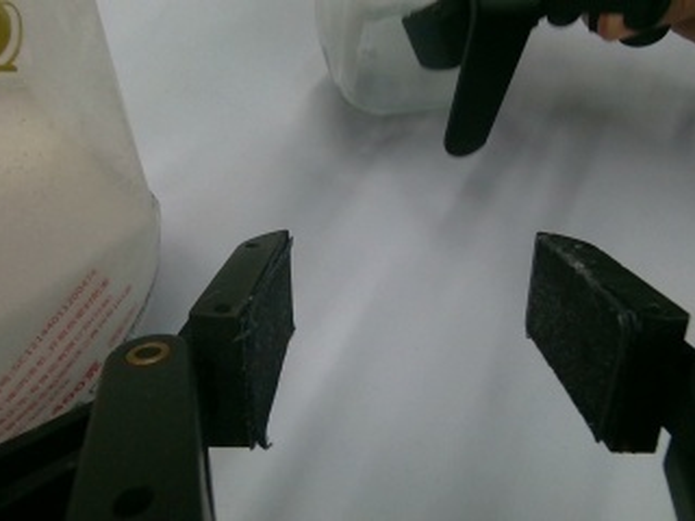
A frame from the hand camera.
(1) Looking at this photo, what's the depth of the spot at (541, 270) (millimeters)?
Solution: 101 millimeters.
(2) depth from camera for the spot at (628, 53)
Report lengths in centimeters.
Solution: 28.5 centimeters.
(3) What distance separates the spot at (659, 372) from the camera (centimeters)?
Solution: 7.2 centimeters.
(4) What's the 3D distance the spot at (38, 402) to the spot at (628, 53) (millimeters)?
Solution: 343 millimeters.
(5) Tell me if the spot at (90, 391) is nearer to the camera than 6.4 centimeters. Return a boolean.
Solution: False
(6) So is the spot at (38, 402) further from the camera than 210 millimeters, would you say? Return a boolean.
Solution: False
